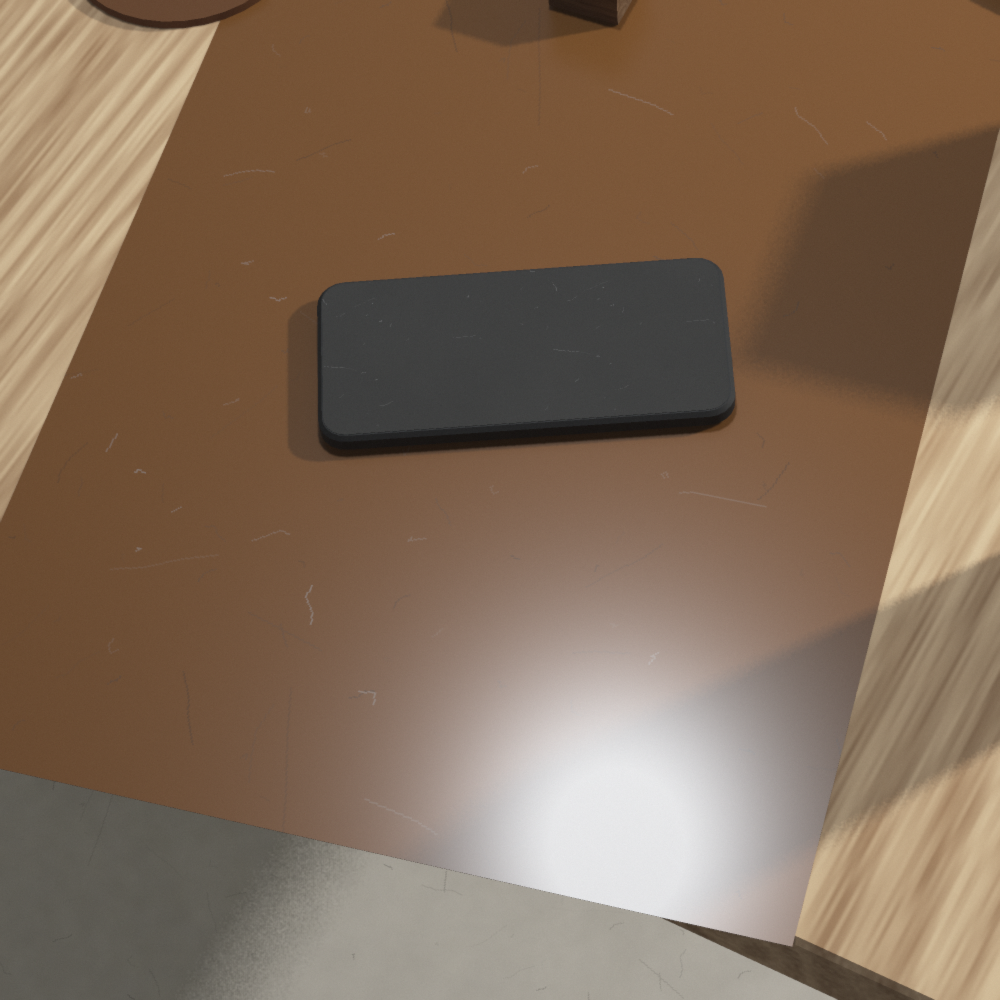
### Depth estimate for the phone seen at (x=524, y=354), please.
114.3 centimeters

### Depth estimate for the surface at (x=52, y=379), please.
116.0 centimeters

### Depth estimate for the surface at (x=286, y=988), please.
193.5 centimeters

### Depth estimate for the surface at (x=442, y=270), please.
117.7 centimeters

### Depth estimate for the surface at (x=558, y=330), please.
114.8 centimeters

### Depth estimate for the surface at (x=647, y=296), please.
115.4 centimeters

